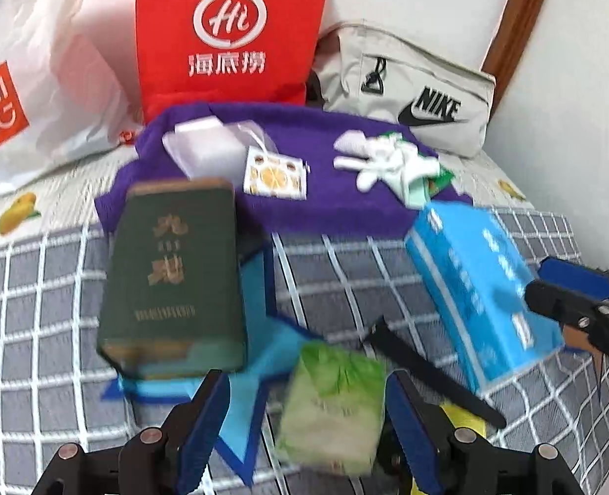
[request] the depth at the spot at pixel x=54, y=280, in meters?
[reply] I'd estimate 0.182 m.
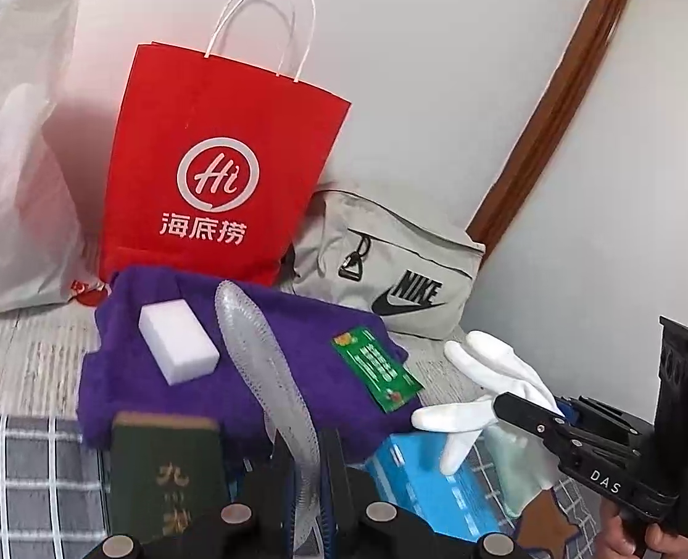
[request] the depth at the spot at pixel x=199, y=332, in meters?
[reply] I'd estimate 0.342 m.
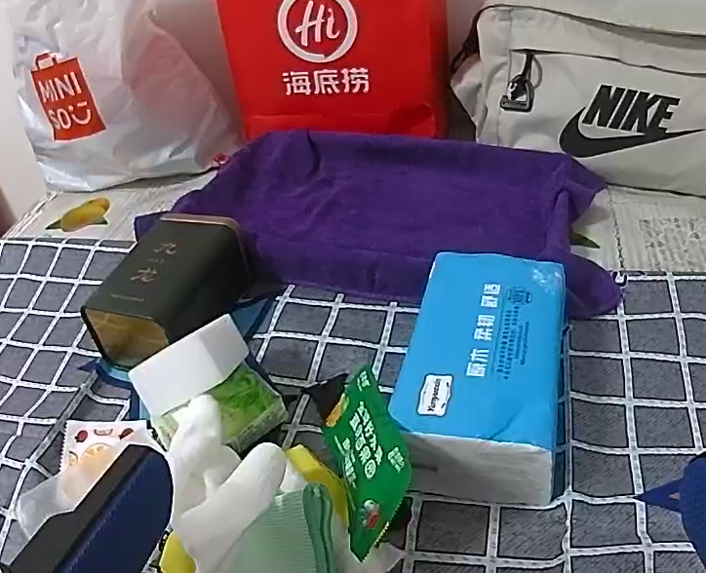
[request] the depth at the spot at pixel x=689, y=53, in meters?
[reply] I'd estimate 0.494 m.
